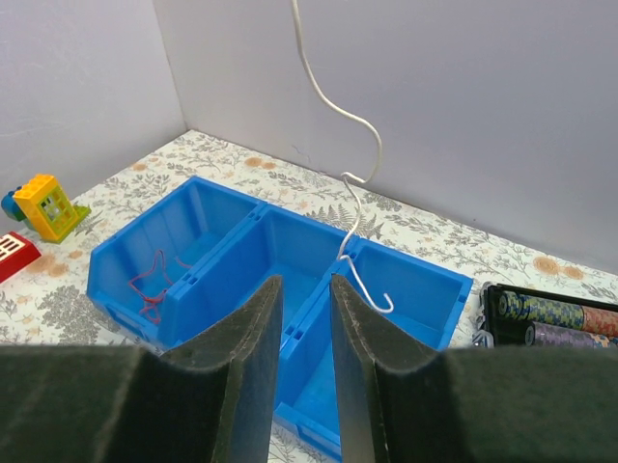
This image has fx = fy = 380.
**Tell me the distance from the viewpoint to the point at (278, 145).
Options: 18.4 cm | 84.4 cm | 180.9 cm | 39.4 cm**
84.4 cm

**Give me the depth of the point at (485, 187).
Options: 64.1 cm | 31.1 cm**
64.1 cm

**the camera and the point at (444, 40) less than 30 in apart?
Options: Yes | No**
Yes

